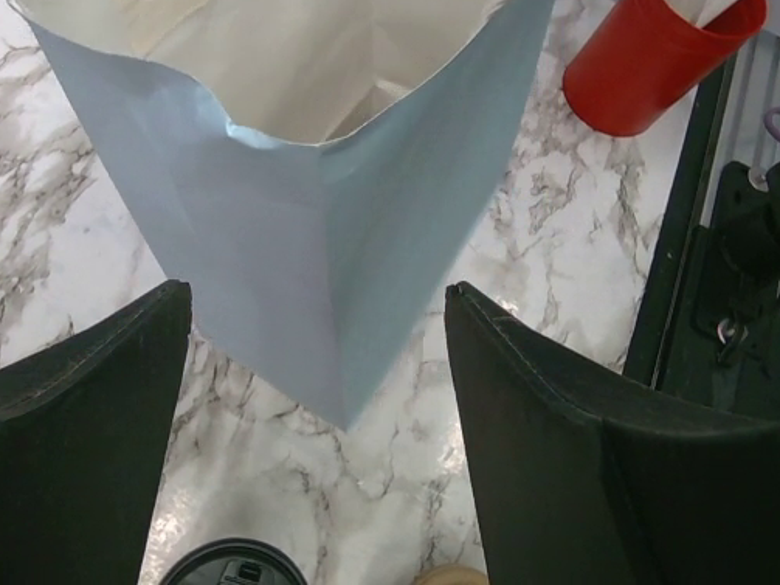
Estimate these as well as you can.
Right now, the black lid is 23 cm from the gripper tips.
